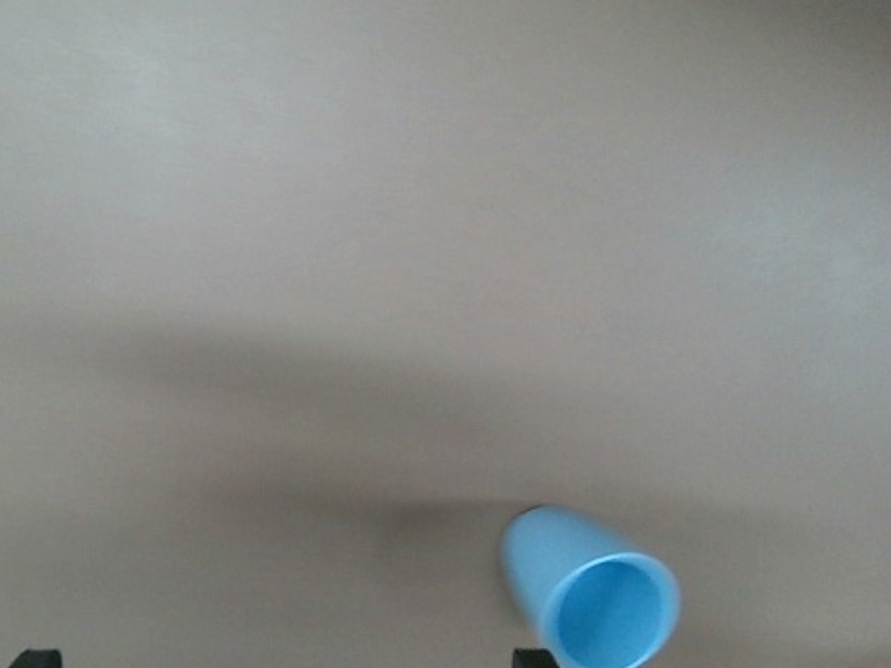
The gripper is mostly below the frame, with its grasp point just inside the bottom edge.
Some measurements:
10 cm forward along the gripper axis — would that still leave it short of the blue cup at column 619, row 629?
yep
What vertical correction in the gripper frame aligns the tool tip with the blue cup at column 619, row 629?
12.1 cm down
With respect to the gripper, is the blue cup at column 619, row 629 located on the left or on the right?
right
